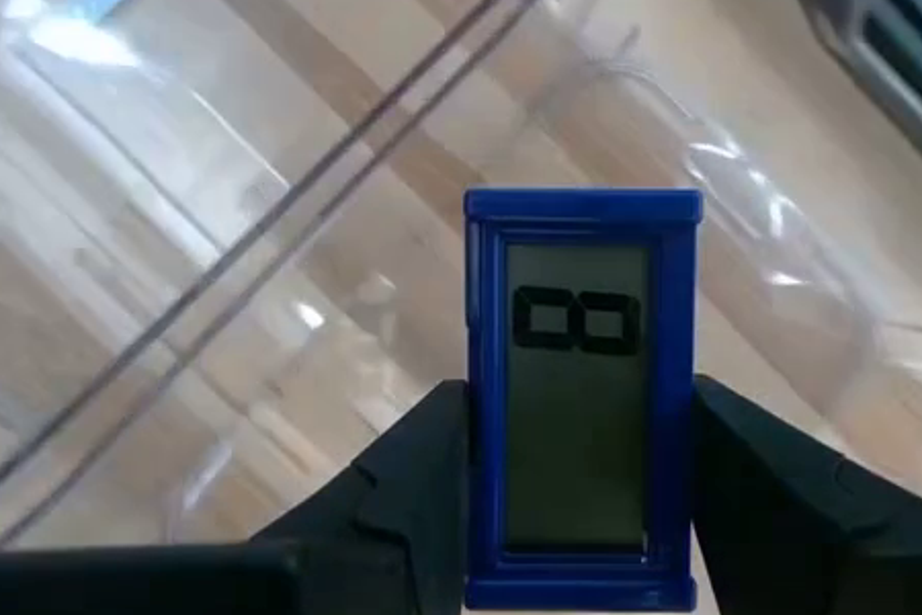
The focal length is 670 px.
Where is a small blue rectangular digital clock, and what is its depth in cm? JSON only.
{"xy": [580, 255], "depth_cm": 9.8}
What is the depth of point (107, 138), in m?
0.202
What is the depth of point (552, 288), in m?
0.098
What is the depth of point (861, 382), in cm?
23.0
